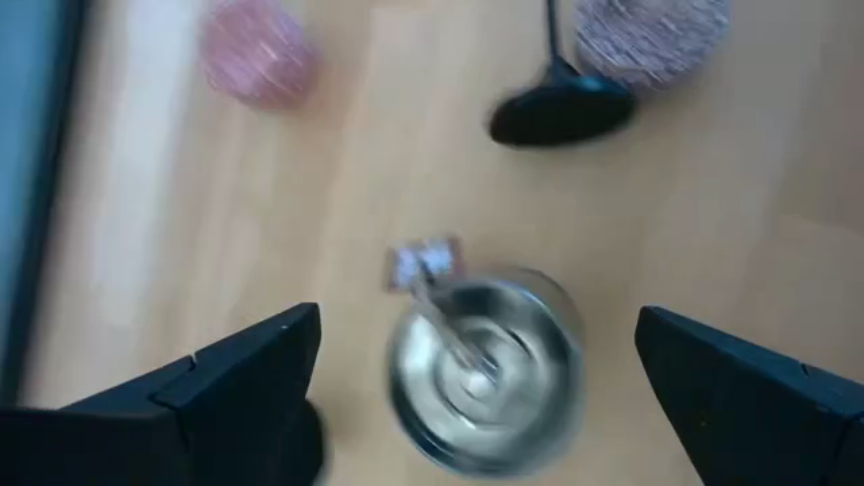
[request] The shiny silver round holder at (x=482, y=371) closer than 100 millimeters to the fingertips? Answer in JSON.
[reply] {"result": true}
